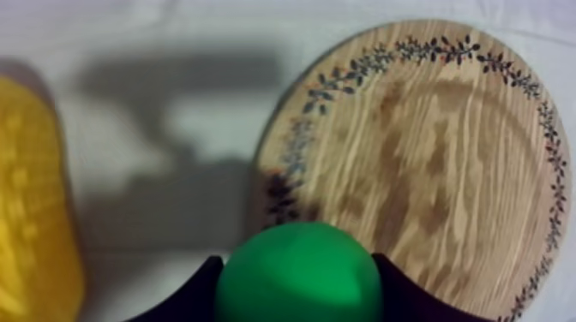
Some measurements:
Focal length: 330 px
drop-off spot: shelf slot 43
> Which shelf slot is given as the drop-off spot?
Slot 43
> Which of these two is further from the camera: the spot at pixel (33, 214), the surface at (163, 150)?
the surface at (163, 150)
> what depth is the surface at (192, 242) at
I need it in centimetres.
24.7 centimetres
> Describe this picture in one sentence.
Seen from above, a round wooden board with a leafy patterned border lies on a pale surface, with a yellow object to the left and a rounded green object in front at the bottom.
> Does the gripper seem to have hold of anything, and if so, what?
There is a smooth, rounded green object at the gripper, which it seems to be holding.
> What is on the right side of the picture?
A round wooden board or plate
